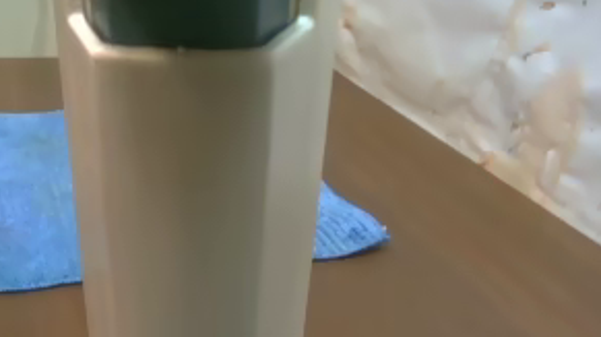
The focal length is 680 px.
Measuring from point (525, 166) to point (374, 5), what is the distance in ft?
1.011

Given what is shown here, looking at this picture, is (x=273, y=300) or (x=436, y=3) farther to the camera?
(x=436, y=3)

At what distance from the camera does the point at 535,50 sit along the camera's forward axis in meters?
0.649

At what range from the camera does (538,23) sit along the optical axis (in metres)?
0.649

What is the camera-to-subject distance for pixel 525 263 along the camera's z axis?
21.10 inches

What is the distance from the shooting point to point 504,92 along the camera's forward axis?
0.682 meters

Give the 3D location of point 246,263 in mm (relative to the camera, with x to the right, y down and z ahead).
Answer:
(-5, 9, 61)

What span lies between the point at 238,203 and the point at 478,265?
0.487 m

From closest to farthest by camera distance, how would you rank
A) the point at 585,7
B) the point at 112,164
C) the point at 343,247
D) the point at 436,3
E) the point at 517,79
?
1. the point at 112,164
2. the point at 343,247
3. the point at 585,7
4. the point at 517,79
5. the point at 436,3

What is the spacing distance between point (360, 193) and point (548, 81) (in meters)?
0.191

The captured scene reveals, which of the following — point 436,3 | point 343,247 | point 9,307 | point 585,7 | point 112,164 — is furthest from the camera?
point 436,3

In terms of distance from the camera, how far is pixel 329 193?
0.582 metres

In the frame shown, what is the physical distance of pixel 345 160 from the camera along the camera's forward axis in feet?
2.183

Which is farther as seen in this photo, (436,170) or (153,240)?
(436,170)

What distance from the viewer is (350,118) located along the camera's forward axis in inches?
30.72

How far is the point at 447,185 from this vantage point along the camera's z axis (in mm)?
649

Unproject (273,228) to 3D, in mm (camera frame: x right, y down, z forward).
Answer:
(-3, 5, 61)

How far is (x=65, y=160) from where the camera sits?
1.845 ft

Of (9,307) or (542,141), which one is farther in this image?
(542,141)

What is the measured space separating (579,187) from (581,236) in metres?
0.044

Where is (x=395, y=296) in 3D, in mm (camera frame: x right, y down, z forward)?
(62, 87, 464)

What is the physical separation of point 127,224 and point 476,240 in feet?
1.711

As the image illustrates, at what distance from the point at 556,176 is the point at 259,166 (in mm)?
614
